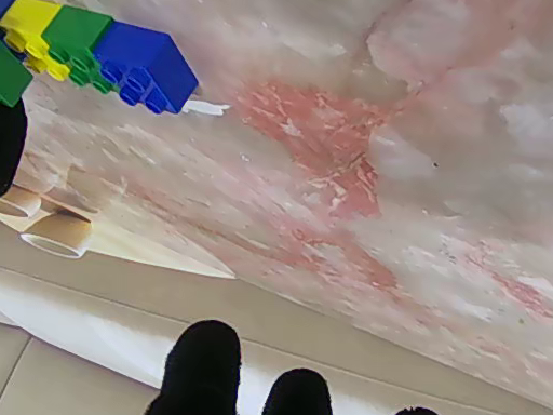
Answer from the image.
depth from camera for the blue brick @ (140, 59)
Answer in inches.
9.5
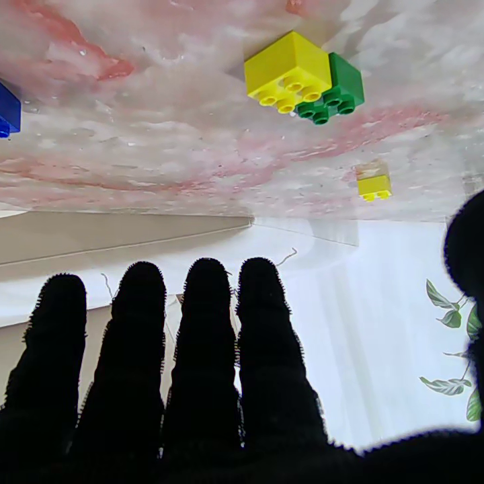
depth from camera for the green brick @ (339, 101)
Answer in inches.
7.9
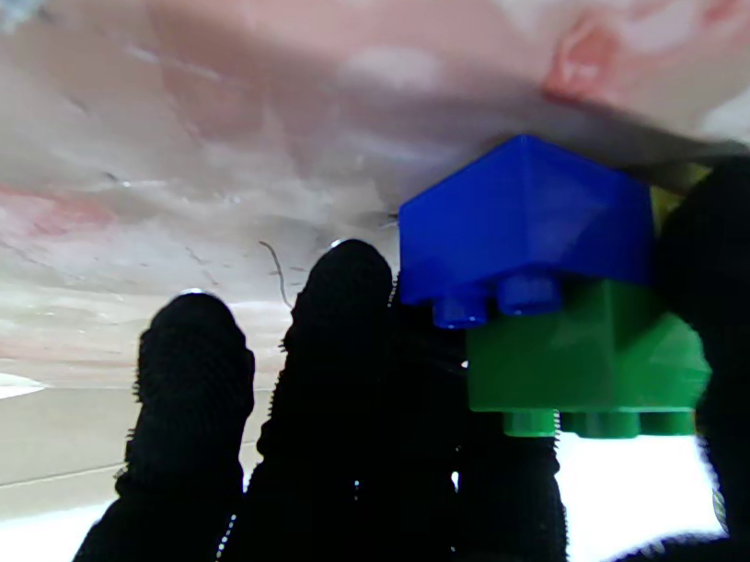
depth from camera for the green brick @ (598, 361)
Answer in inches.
2.9
